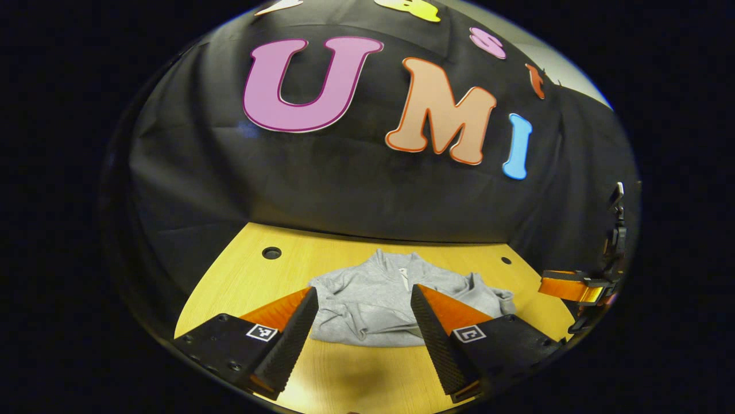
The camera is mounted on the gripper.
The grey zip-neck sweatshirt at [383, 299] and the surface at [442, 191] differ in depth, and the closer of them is the grey zip-neck sweatshirt at [383, 299].
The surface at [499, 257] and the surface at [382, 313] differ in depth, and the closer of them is the surface at [382, 313].
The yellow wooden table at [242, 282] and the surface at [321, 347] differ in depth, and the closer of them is the surface at [321, 347].
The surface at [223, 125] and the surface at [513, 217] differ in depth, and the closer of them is the surface at [223, 125].
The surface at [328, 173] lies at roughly 45.4 cm from the camera.
